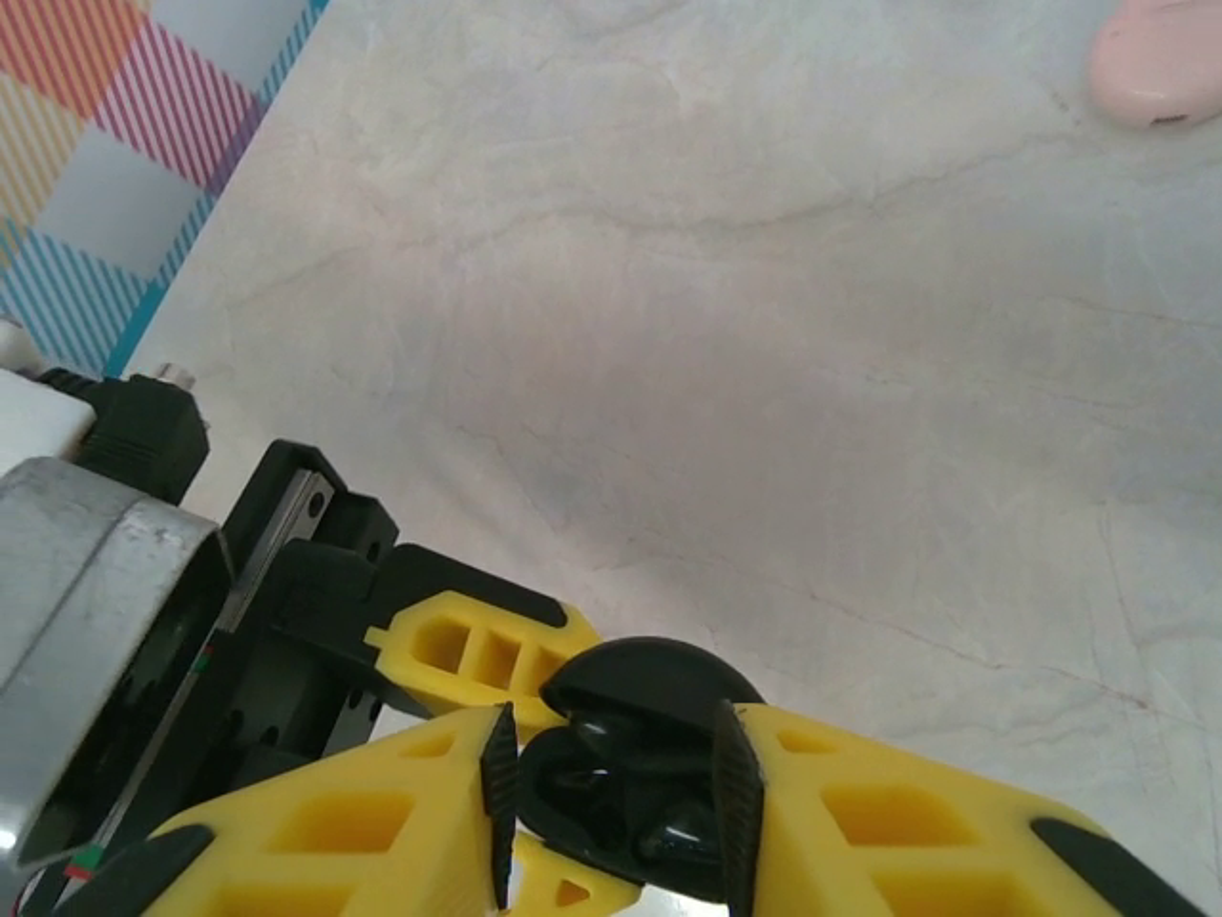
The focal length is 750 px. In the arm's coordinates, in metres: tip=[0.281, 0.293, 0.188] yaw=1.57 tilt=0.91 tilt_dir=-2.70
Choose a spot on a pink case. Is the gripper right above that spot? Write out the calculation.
Pink case: pixel (1156, 58)
Where the gripper would land: (879, 730)
Error right in the picture ≈ 0.112 m
Error up in the picture ≈ 0.197 m
Picture right, in the arm's axes = (cos(yaw), sin(yaw)) = (cos(1.57), sin(1.57)) = (0.001, 1.000)
Picture up, in the arm's axes = (-sin(yaw), cos(yaw)) = (-1.000, 0.001)
Move = error right × picture right + error up × picture up = 0.112 × (0.001, 1.000) + 0.197 × (-1.000, 0.001) = (-0.197, 0.112) m
New position = tip + move = (0.281, 0.293) + (-0.197, 0.112) = (0.084, 0.405) m
Length of the move = √((-0.197)² + 0.112²) = 0.227 m
Lined up (within 0.02 m)? 0.227 ≥ 0.02, so no
